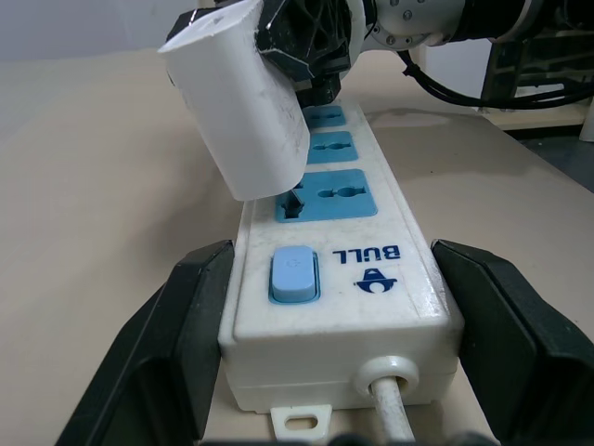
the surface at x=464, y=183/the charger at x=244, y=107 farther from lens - The surface at x=464, y=183
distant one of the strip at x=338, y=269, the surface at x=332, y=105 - The surface at x=332, y=105
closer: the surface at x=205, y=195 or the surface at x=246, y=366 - The surface at x=246, y=366
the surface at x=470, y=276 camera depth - 81mm
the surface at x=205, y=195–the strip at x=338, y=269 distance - 124mm
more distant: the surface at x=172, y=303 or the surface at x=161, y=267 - The surface at x=161, y=267
